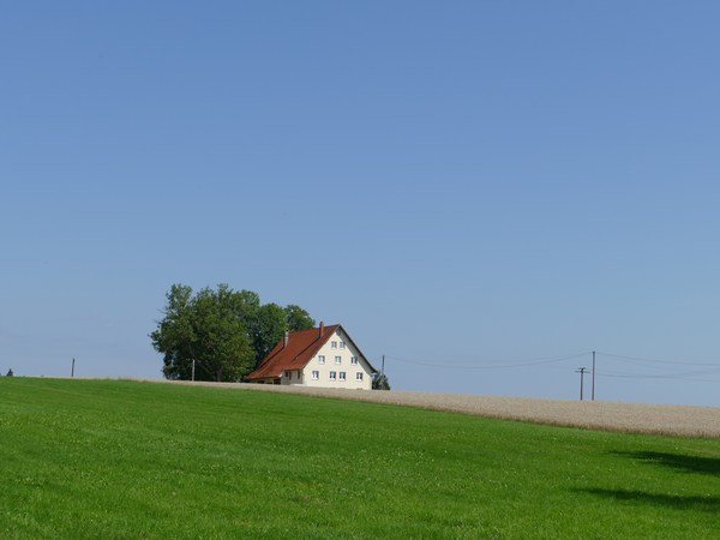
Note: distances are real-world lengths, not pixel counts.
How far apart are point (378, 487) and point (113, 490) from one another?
6188 mm

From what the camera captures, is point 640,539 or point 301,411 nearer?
point 640,539

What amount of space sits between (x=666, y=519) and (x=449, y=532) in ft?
18.7

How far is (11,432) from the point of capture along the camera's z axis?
22.9 meters

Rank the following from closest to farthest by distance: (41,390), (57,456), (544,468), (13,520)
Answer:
(13,520), (57,456), (544,468), (41,390)

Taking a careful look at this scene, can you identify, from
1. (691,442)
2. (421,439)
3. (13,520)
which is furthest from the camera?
(691,442)

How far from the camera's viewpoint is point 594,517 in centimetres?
1540

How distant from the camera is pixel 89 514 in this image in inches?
499

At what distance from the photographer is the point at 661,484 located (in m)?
21.1

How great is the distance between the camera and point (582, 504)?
16.9 meters

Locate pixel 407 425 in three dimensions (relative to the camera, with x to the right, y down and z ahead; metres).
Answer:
(2.52, 8.26, 38.34)

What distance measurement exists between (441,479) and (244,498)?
6377 millimetres

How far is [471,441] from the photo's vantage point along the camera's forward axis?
30.7 m

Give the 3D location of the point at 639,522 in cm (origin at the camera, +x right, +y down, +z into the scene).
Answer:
(584, 529, 1505)

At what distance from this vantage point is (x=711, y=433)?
42.6 m

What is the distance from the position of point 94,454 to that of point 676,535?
1449 cm

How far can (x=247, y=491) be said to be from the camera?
53.1ft

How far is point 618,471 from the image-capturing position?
77.3 ft

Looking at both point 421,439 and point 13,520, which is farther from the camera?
point 421,439

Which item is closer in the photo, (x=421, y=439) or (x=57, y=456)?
(x=57, y=456)

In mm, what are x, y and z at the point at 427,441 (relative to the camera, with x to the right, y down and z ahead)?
(2771, 6993, 29497)

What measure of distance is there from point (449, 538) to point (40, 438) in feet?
47.5

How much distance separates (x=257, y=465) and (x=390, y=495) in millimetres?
4709
